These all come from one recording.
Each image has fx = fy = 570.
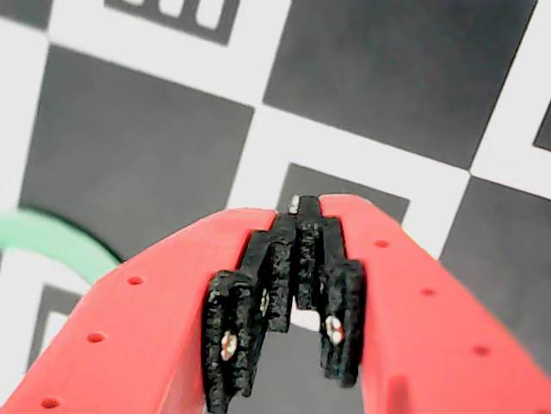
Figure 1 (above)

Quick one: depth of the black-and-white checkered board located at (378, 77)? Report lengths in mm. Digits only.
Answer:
186
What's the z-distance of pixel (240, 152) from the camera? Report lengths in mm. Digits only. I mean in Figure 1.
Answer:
197
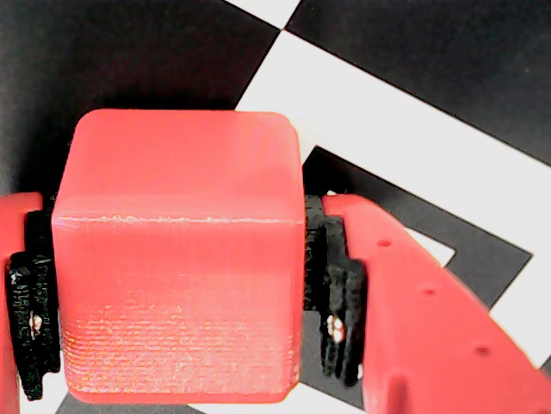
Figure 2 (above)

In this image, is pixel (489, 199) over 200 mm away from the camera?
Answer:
No
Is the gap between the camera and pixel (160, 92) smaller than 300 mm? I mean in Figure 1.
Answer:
Yes
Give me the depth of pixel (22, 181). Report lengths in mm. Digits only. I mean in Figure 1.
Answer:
209
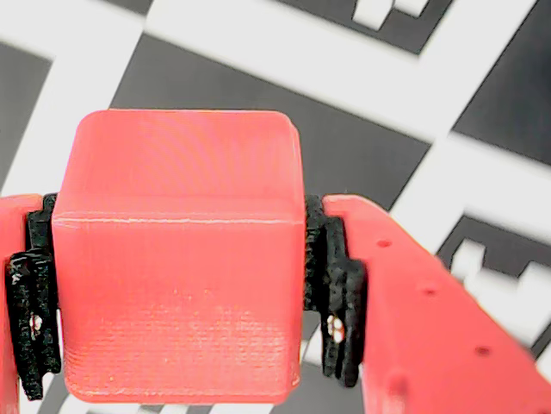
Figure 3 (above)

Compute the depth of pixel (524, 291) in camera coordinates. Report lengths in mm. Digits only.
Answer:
119
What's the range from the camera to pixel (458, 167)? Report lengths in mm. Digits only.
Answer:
107
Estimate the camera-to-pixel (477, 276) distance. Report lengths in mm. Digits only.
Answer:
117
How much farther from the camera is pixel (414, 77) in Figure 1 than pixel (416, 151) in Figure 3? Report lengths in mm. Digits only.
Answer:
79
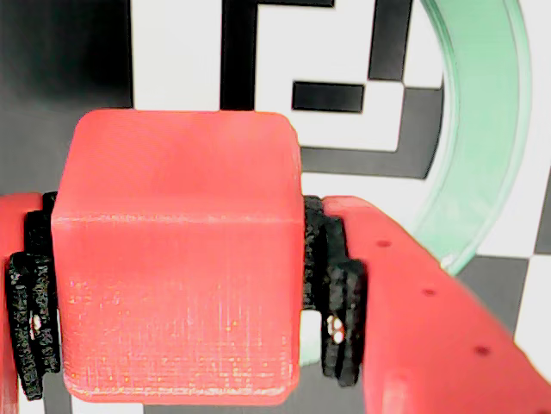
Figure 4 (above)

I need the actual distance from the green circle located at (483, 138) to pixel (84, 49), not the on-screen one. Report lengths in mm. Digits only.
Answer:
37
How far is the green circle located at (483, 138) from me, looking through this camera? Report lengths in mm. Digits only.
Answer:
51
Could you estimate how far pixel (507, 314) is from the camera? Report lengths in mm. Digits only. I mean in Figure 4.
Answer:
60
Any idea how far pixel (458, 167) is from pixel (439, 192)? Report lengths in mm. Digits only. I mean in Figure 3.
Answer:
6
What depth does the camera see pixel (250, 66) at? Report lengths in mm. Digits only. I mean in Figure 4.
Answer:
50
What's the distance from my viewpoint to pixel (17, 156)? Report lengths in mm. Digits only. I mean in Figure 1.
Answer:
205
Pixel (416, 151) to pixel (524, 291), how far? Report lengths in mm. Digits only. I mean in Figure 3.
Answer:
42
